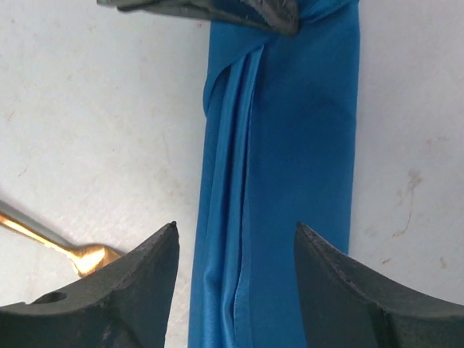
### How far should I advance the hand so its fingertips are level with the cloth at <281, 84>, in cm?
About 8.6cm.

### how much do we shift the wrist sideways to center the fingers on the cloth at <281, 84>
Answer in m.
Right by 0.026m.

